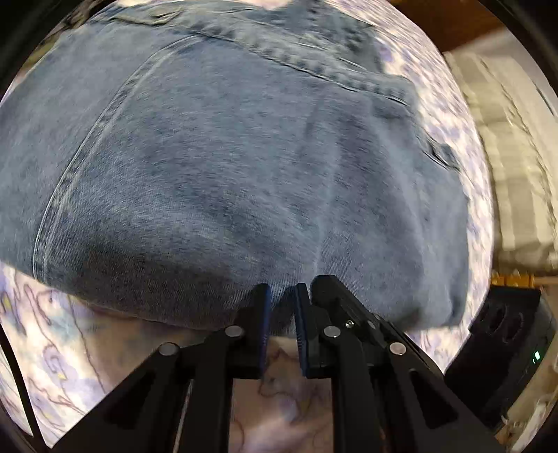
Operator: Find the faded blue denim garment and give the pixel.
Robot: <227, 167>
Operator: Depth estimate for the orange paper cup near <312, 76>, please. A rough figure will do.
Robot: This photo doesn't show any orange paper cup.
